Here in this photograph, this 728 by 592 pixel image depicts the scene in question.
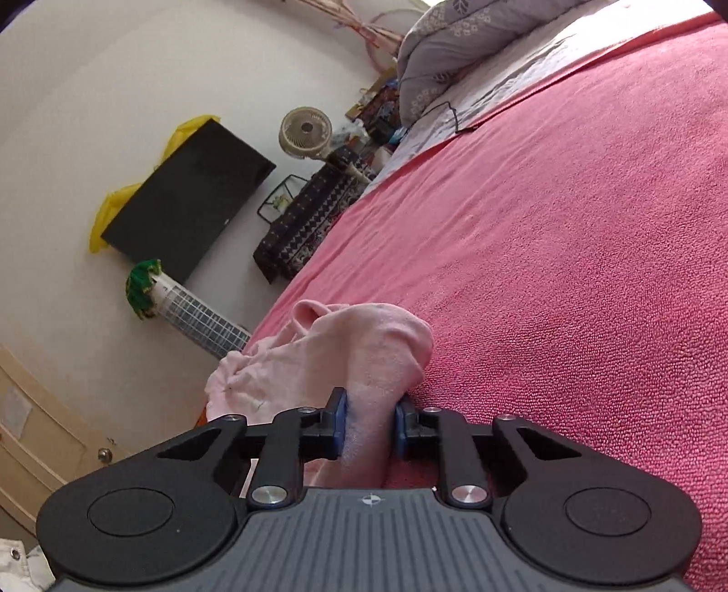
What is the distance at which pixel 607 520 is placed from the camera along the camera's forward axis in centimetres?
4.1

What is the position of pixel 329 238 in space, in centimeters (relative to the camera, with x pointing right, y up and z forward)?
(-8.7, 15.9, 69.6)

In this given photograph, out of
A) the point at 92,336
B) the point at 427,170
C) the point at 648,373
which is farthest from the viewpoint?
the point at 92,336

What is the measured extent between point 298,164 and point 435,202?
5.797 ft

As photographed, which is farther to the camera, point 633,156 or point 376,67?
point 376,67

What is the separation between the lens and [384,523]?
4.9cm

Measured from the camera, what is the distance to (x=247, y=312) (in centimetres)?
163.9

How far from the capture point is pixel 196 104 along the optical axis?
153.9 cm

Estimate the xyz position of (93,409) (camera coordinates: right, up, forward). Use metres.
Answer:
(-1.303, -0.442, 1.155)

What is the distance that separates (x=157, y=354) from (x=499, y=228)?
160.1 centimetres

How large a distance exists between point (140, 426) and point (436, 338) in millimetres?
1645

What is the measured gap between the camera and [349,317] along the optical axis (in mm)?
149

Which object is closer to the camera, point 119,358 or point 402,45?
point 402,45

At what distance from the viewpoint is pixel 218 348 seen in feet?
4.33

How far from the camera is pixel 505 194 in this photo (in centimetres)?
22.2

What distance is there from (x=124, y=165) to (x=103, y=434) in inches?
53.23

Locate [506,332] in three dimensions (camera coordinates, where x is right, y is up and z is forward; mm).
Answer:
(60, -8, 143)

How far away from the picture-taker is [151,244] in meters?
1.35

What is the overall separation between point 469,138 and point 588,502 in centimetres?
43.8

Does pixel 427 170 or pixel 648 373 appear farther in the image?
pixel 427 170

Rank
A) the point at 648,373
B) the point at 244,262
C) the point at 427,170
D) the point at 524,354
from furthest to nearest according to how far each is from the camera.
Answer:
the point at 244,262 → the point at 427,170 → the point at 524,354 → the point at 648,373

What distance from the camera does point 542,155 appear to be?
0.21 metres

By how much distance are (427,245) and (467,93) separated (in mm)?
578
